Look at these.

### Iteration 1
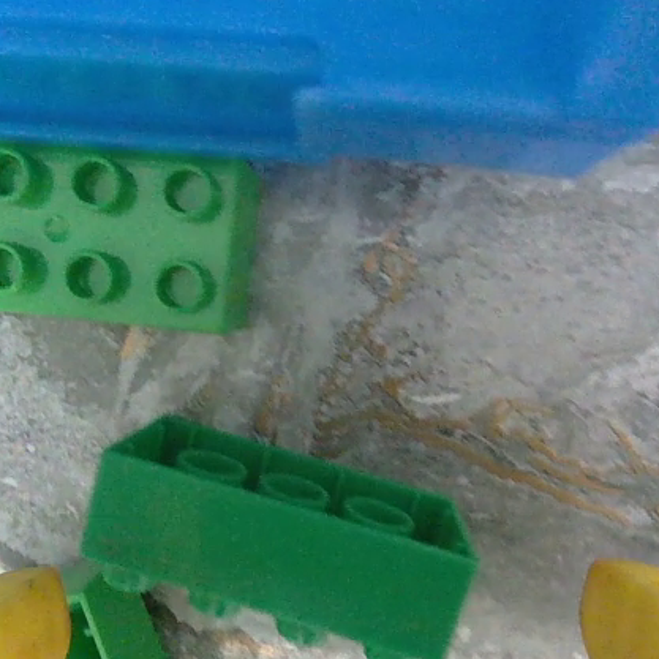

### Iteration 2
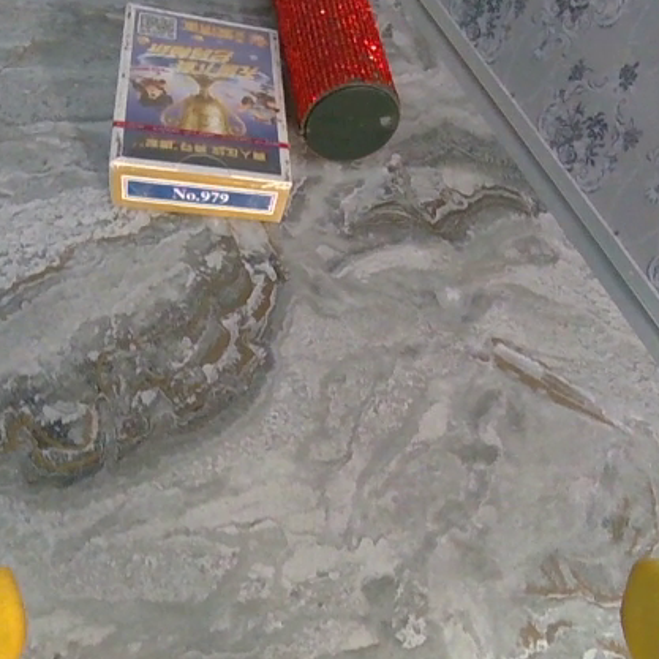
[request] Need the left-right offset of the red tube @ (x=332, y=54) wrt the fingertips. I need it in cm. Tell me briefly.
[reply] Something like 0.5 cm to the right.
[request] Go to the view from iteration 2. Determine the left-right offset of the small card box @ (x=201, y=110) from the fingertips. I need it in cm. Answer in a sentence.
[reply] It's 4.2 cm to the left.
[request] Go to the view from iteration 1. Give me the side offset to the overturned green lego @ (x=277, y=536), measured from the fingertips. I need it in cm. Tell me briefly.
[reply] 0.8 cm to the left.
